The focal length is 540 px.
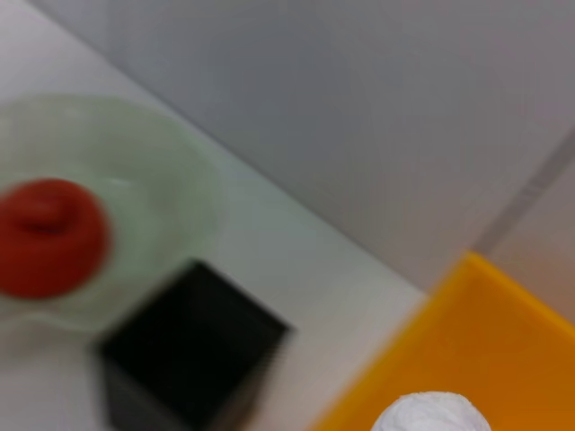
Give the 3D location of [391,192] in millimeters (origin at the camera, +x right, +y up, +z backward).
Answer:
(74, 18, -414)

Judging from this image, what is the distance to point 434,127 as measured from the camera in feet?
1.18

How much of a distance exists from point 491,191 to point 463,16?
0.12 m

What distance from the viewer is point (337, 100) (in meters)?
0.40

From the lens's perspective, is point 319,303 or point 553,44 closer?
point 553,44

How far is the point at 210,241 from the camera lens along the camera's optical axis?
434 mm

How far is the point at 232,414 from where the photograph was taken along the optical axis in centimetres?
29.5

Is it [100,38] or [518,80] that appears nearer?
[518,80]

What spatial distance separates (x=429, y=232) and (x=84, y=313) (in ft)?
0.85

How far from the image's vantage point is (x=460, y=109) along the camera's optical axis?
1.120 ft

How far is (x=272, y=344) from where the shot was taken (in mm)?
295

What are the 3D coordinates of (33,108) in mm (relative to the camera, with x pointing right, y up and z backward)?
(-205, 86, -433)

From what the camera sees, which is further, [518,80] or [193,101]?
[193,101]

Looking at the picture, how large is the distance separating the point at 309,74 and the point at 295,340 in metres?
0.20

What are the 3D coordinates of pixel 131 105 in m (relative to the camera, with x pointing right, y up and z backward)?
(-0.135, 0.093, -0.456)

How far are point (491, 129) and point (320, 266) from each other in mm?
181

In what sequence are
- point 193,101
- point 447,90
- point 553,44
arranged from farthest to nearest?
point 193,101 → point 447,90 → point 553,44

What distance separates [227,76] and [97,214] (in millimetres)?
160

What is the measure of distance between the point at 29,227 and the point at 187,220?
0.11m

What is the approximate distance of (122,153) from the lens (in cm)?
46.2

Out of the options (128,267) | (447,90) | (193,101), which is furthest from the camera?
(193,101)

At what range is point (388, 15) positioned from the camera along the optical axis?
33.6cm

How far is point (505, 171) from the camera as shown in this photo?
348 millimetres
